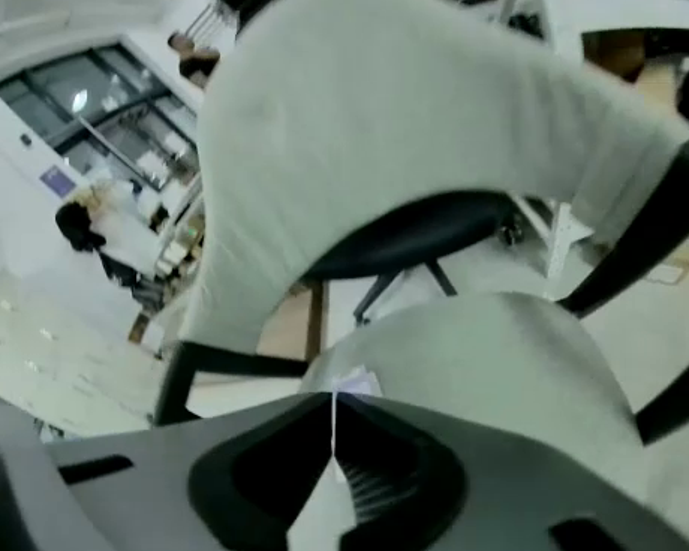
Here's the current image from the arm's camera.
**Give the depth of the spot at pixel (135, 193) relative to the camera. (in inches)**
84.0

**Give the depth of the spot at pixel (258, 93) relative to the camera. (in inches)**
7.7

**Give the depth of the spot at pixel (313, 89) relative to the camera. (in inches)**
7.5

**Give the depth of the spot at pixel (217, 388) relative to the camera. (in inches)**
45.1

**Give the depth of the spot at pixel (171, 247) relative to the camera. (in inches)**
65.2

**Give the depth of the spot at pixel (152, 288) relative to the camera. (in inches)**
72.9

